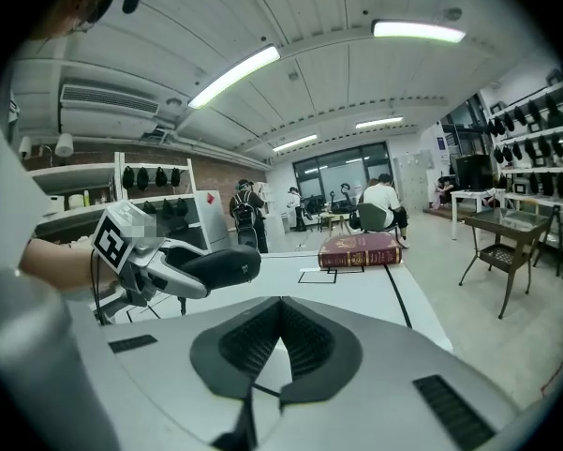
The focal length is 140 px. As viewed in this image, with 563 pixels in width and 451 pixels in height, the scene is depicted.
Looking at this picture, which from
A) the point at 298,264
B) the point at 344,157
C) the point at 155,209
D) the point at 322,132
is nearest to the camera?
the point at 298,264

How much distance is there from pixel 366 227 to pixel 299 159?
3.816 meters

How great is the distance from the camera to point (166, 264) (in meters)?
0.164

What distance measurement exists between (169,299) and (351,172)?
522.9 cm

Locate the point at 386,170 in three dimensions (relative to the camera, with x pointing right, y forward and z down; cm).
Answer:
(353.1, 393.3, -188.1)

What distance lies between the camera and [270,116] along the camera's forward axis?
103.40 inches

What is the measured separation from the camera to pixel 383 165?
3.947 m

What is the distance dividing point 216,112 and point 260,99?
0.823 metres

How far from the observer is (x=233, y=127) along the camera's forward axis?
269.7 cm

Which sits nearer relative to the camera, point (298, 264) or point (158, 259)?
point (158, 259)

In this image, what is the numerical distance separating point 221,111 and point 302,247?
3151 mm

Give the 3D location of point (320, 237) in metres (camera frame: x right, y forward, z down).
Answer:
(0.978, 3.427, 0.303)

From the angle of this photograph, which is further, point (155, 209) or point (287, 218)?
point (287, 218)

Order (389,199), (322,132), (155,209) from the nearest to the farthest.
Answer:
(155,209), (389,199), (322,132)

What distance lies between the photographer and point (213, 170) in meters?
3.143

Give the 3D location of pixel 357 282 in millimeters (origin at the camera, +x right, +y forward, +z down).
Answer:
(171, 284, 130)

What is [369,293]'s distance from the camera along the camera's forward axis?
0.782 feet

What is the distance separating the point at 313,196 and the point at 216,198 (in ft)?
10.705

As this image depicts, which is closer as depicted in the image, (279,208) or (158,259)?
(158,259)

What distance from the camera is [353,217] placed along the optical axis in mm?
2410

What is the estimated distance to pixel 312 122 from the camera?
9.390ft

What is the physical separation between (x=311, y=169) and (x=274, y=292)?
196.34 inches

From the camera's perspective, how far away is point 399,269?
0.270m
